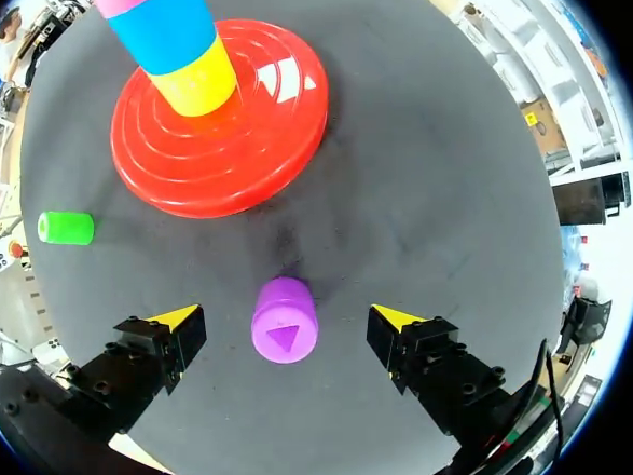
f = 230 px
### Give the depth of the purple cylinder at 283,321 relative to the camera. No need to be exact.
~9 cm

### Give the depth of pixel 266,82 relative to the camera. No need to be exact.
~12 cm

### Give the depth of pixel 340,39 relative to the camera. No need to be exact.
~15 cm

